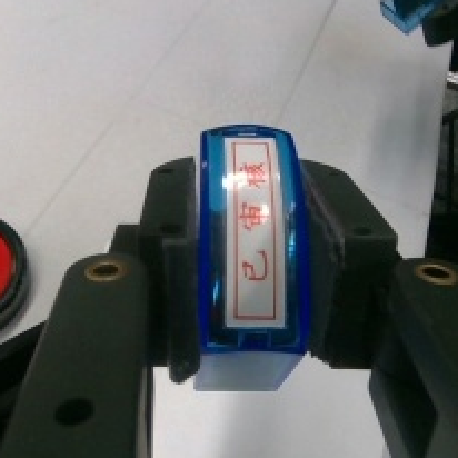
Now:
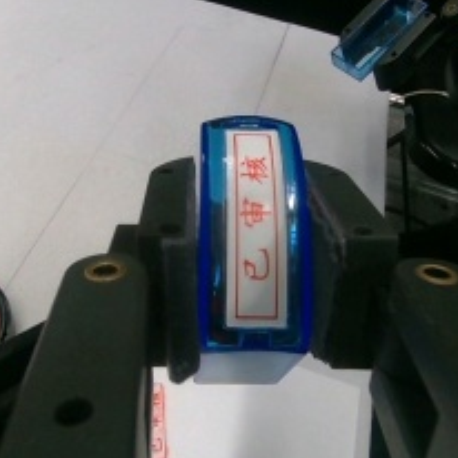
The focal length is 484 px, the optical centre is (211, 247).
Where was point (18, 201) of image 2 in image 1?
[44, 146]
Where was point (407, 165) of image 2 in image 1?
[455, 148]
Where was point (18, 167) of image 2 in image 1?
[46, 112]
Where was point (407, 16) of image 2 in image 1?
out of view
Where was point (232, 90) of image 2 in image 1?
[278, 45]
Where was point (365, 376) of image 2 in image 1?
hidden
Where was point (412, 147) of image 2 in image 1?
out of view
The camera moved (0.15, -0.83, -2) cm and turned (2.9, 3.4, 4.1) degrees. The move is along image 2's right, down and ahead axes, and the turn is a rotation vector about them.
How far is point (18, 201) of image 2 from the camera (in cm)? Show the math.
In image 1: (44, 146)
Lens distortion: small
Without the rotation = (44, 146) rotated by (-2.9, -3.4, -4.1) degrees = (7, 183)
Parallax in y = 183 - 201 = -18 px
Pixels from centre = 183 - 247 = -64 px
Depth = (focal length × move down - pixels from centre × move ahead) / parallax = (484 × (-0.83) - (-64) × (-2)) / (-18) = (-401.72 - 128) / (-18) = -529.72 / (-18) = 29.4 cm
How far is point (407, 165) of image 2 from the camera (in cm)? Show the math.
In image 1: (455, 148)
Lens distortion: small
Without the rotation = (455, 148) rotated by (-2.9, -3.4, -4.1) degrees = (411, 160)
Parallax in y = 160 - 165 = -5 px, too small to triangulate
Depth ≈ 86.4 cm
